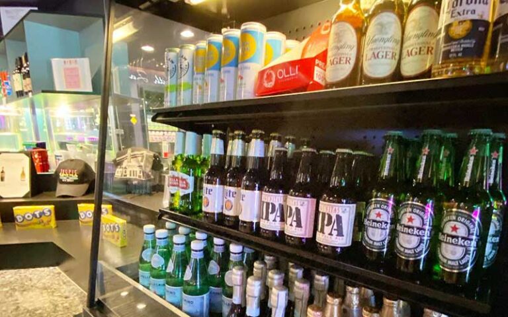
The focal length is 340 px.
The range from the camera to the tall beverage can located at column 250, row 57 is 71.3 cm.
The additional distance from the camera to the brown beer bottle located at column 253, row 184, beyond the heineken bottle located at column 467, row 217, is 21.0 cm.
The camera is separated from the yellow candy box located at column 34, row 216 by 148.4 cm.
The estimated depth of the baseball cap located at column 73, row 177 from the camera is 160.3 cm.
The straight-line distance between the tall beverage can located at column 250, row 57 and the yellow candy box located at column 34, row 216 is 129.7 cm.
The range from the camera to the spot at pixel column 123, row 160 is 127.9 cm.
Ranking the spot at pixel column 473, row 230 and the spot at pixel column 182, row 156 by depth, the farther comes out as the spot at pixel column 182, row 156.
The estimated depth of the spot at pixel column 39, row 26 from the camera is 174.9 cm.
